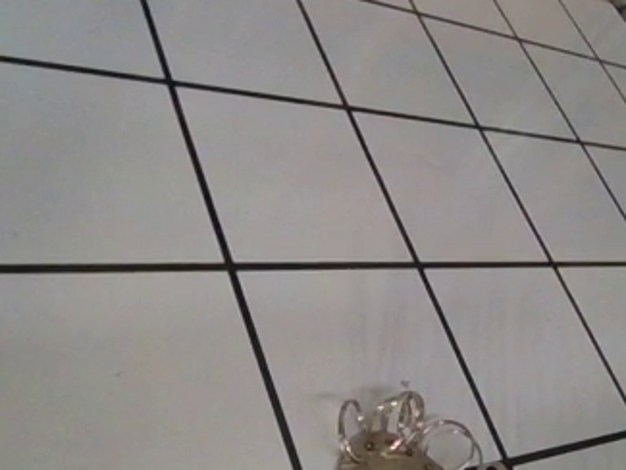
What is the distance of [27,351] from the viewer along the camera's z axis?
243 millimetres

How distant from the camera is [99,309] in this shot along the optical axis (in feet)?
0.87

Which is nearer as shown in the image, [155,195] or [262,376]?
[262,376]

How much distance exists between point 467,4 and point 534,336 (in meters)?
0.29

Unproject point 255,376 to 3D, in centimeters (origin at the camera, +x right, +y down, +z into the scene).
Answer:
(-2.1, 5.2, 27.8)

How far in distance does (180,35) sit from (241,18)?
0.150 ft

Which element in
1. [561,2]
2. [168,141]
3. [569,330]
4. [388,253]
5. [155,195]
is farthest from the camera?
[561,2]

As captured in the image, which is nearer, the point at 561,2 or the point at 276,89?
the point at 276,89

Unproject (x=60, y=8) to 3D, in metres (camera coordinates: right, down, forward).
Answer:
(-0.111, -0.099, 0.349)

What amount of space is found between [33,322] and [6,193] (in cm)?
5.3

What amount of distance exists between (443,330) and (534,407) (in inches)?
2.16

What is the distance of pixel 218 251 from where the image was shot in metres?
0.31

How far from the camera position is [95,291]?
0.881 ft

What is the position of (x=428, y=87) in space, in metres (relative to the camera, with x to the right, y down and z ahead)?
(0.070, -0.088, 0.464)

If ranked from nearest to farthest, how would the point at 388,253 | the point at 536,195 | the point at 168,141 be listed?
the point at 168,141, the point at 388,253, the point at 536,195

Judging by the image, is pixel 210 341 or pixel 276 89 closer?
pixel 210 341

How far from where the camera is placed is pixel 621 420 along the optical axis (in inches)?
14.34

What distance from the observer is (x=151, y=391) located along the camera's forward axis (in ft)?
0.83

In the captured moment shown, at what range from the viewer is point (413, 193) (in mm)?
392

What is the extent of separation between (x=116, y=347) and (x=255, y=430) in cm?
5.6

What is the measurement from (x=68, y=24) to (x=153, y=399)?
0.18 meters

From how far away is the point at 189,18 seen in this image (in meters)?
0.39

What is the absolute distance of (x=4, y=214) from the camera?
10.64 inches
